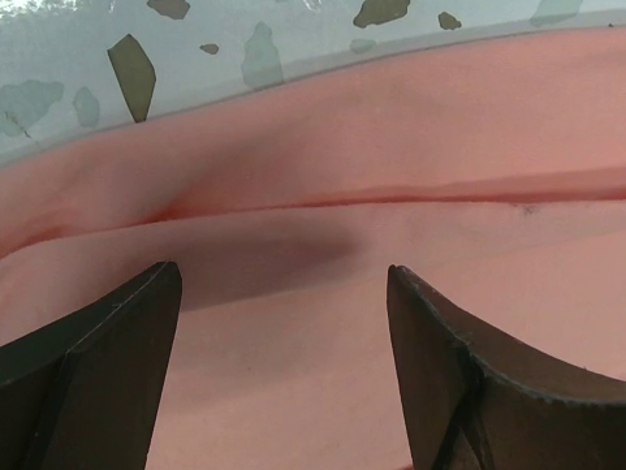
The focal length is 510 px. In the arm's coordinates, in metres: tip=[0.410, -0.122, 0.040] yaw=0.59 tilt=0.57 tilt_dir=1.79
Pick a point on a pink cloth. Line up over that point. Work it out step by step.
Pink cloth: pixel (538, 172)
Going straight down, the gripper lands at: (269, 245)
Error right in the image ≈ 0.104 m
Error up in the image ≈ 0.017 m
Image right, in the arm's axes = (cos(yaw), sin(yaw)) = (cos(0.59), sin(0.59)) = (0.831, 0.556)
Image up, in the arm's axes = (-sin(yaw), cos(yaw)) = (-0.556, 0.831)
Move = error right · image right + error up · image up = 0.104 · (0.831, 0.556) + 0.017 · (-0.556, 0.831) = (0.077, 0.072) m
Target = tip + move = (0.410, -0.122) + (0.077, 0.072) = (0.487, -0.050) m
Length of the move = √(0.077² + 0.072²) = 0.105 m
Lined up before moving (within 0.02 m)? 0.105 ≥ 0.02, so no
